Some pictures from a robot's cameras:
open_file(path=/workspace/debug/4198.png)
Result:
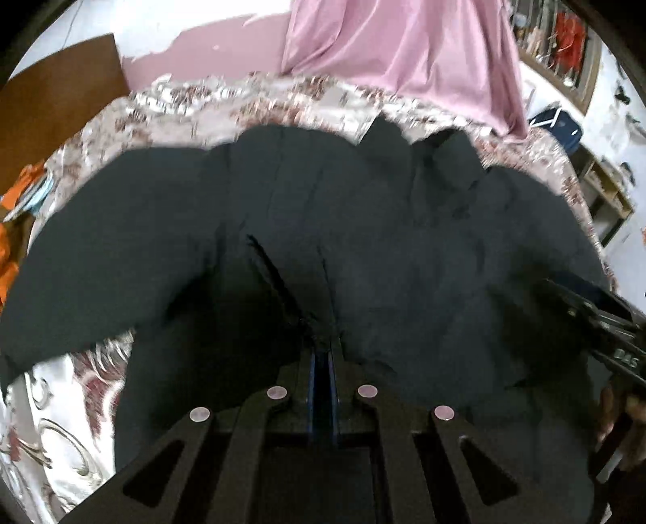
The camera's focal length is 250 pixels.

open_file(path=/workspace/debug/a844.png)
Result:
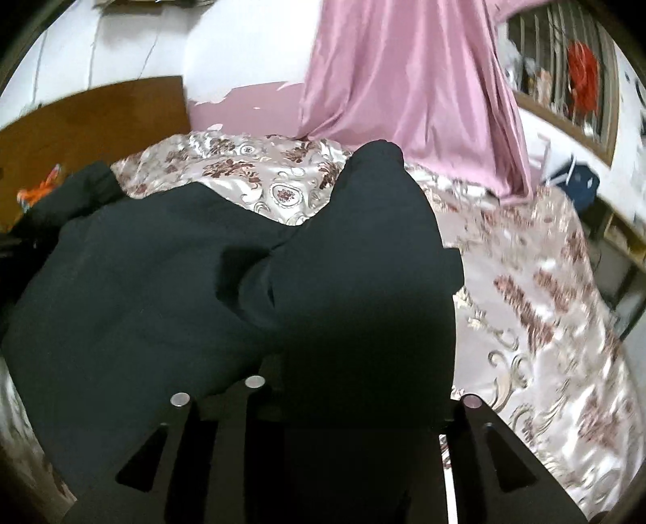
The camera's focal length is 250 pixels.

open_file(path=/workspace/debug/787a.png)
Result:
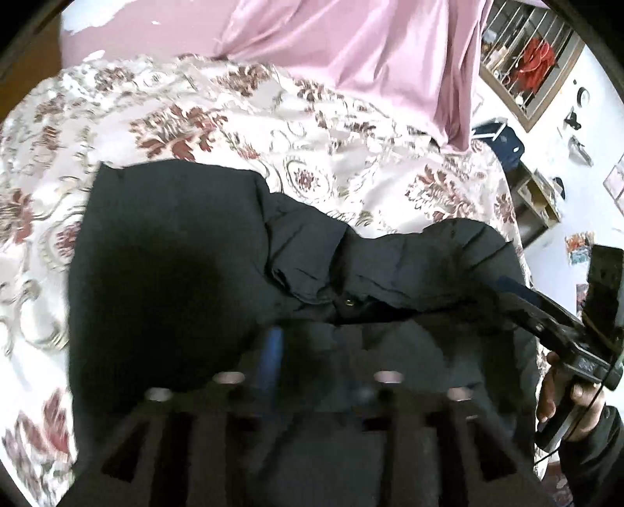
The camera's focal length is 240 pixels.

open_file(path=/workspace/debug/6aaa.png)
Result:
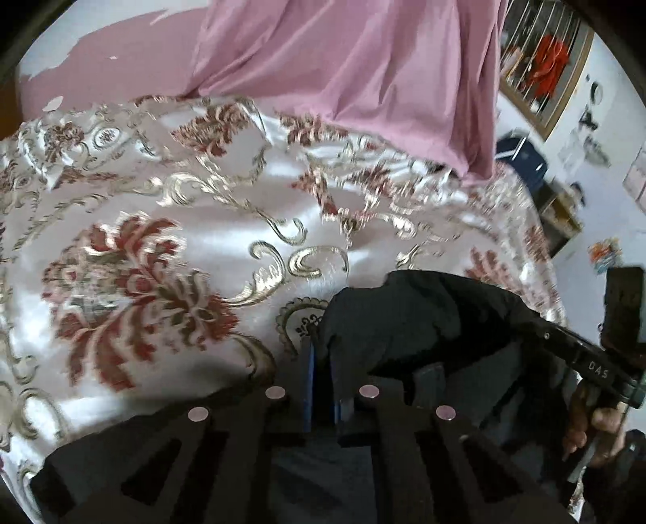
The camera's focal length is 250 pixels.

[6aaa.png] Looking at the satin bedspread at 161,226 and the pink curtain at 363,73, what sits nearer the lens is the satin bedspread.
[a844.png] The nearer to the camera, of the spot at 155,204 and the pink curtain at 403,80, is the spot at 155,204.
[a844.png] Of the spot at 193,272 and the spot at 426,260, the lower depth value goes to the spot at 426,260.
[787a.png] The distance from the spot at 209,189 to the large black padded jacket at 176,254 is 6.4 centimetres.
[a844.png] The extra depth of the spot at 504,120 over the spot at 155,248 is 50.4 centimetres.
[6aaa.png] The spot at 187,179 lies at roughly 23.6 centimetres from the camera.
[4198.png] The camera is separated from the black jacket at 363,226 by 23.2 centimetres.
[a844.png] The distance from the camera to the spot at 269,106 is 108.2 centimetres.
